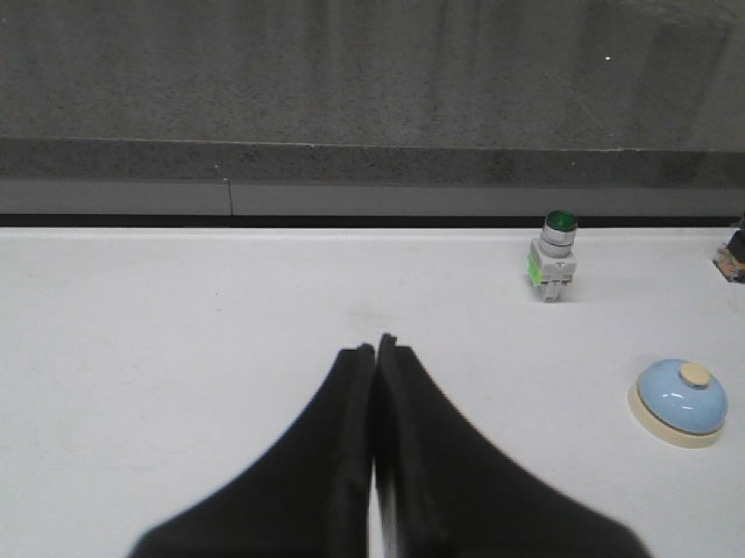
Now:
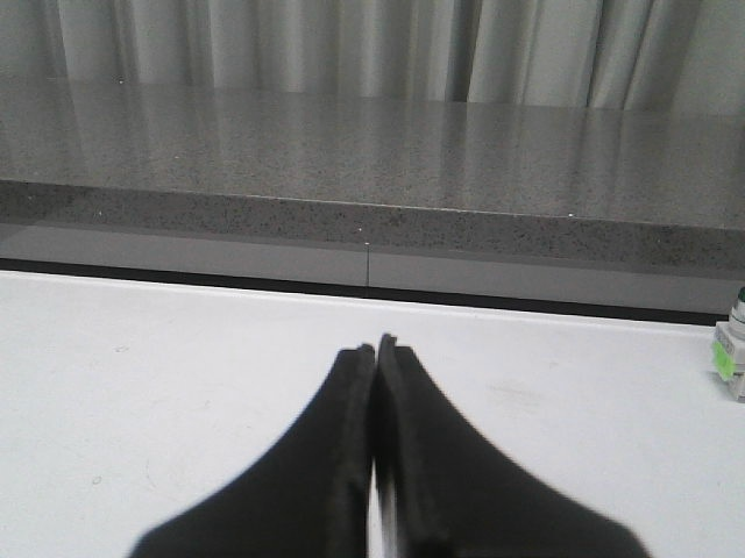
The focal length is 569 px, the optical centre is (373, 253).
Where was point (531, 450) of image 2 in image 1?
hidden
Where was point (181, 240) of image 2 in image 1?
[23, 184]
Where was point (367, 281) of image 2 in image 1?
[229, 212]
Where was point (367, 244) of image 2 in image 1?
[225, 180]
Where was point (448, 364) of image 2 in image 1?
[311, 293]
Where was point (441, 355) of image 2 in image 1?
[304, 284]
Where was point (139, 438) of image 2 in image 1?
[21, 409]
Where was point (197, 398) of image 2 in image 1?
[72, 359]
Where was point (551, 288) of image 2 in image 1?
[401, 206]
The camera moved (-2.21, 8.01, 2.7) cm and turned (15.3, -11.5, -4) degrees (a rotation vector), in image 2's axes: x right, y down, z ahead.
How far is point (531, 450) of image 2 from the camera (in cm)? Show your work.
Match in image 1: hidden, so can't triangulate
Depth by eye ≈ 37.1 cm
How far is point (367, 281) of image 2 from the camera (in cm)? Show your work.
Match in image 1: (229, 212)
Lens distortion: small
Without the rotation = (229, 212) rotated by (-15.3, 11.5, 4) degrees = (343, 359)
Shift in y = 359 − 281 = 78 px
Pixels from centre = 359 − 253 = 106 px
Depth = (focal length × move down − pixels from centre × move ahead) / shift = (569 × 8.01 − 106 × 2.7) / 78 = (4557.69 − 286.2) / 78 = 4271.49 / 78 = 54.8 cm
